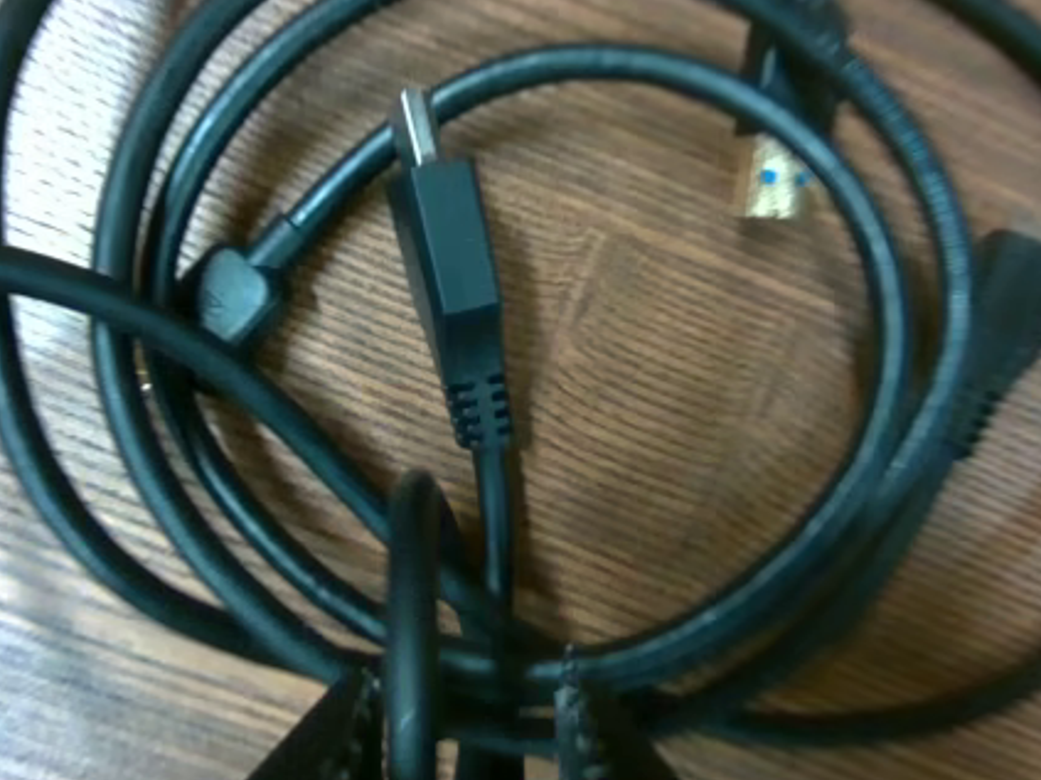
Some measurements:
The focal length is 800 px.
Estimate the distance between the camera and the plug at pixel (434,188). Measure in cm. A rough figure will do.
The z-distance from the camera to the plug at pixel (434,188) is 11 cm.
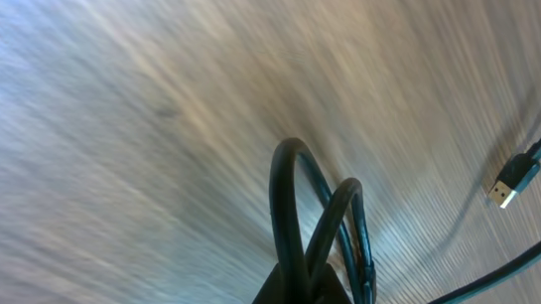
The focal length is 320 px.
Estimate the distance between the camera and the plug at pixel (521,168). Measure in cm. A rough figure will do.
The z-distance from the camera to the plug at pixel (521,168) is 19 cm.
